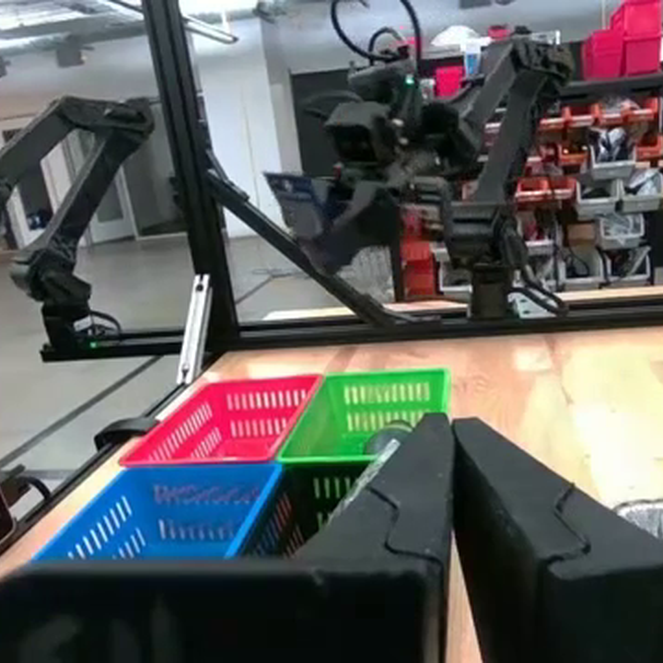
forward reach from the fingertips to the green tray seen at (361, 398): 37.4 cm
the green tray seen at (361, 398) side relative to gripper (left/right): left
